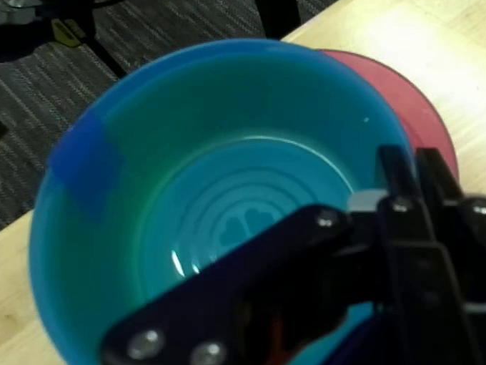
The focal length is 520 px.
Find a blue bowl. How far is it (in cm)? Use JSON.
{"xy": [234, 135], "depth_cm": 21.0}
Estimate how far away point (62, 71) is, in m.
1.404
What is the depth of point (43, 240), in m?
0.171
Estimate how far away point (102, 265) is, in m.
0.185
